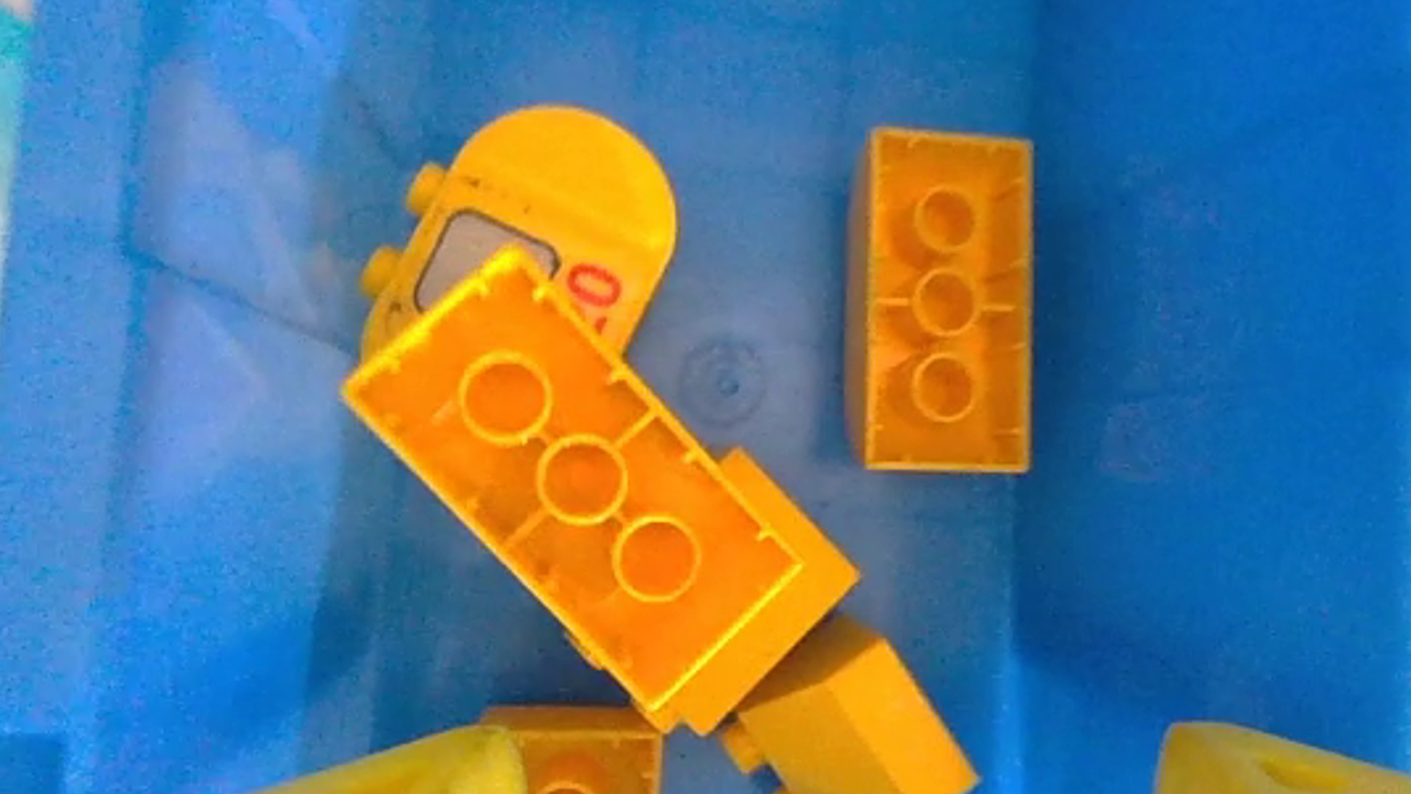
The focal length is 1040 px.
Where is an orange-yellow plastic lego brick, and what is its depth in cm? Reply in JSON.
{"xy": [942, 199], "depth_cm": 19.9}
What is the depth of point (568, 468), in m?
0.154
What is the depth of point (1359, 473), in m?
0.125
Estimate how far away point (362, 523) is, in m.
0.174
